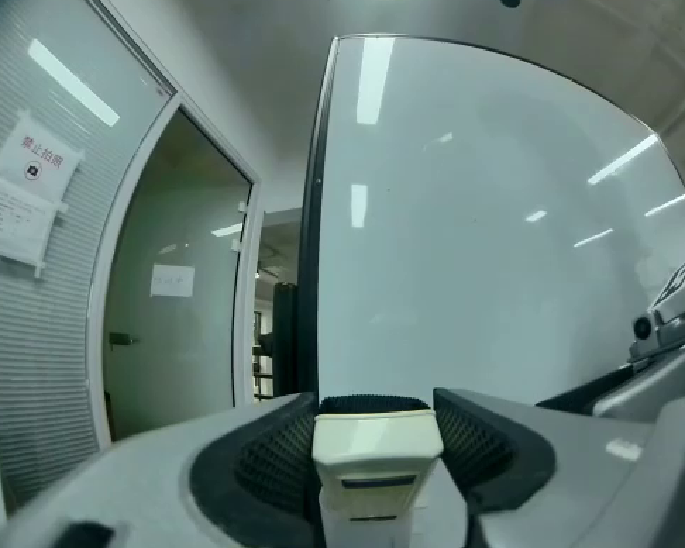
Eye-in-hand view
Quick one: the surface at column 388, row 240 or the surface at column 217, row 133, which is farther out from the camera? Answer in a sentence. The surface at column 217, row 133 sits farther back.
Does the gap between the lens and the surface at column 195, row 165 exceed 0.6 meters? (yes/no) Yes.
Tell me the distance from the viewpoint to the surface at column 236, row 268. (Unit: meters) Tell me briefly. About 1.549 meters from the camera.
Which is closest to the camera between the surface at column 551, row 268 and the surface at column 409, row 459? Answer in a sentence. The closer one is the surface at column 409, row 459.
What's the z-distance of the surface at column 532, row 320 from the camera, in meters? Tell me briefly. About 0.160 meters from the camera.
